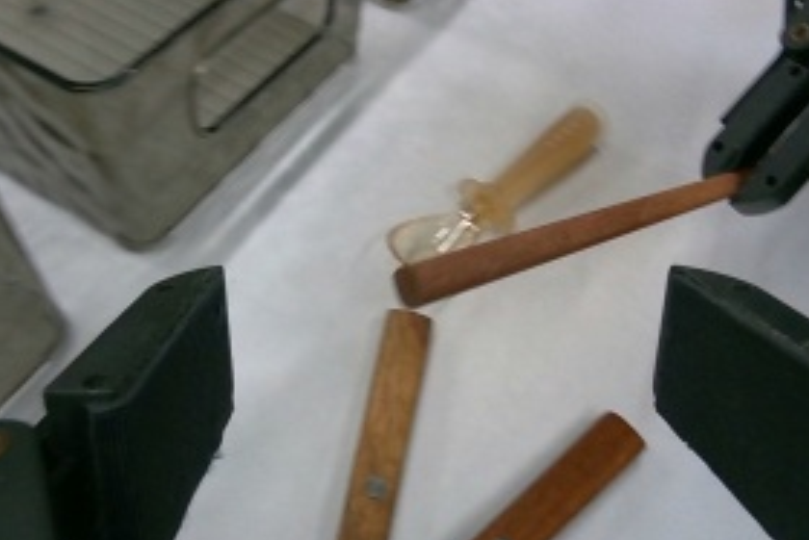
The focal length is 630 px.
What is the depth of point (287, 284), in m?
0.22
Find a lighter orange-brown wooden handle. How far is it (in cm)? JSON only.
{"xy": [394, 388], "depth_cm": 19.7}
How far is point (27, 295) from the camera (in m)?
0.17
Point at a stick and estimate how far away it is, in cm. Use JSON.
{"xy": [466, 267], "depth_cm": 11.7}
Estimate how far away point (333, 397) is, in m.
0.20
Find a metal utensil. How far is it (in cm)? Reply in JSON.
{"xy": [431, 235], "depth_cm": 24.5}
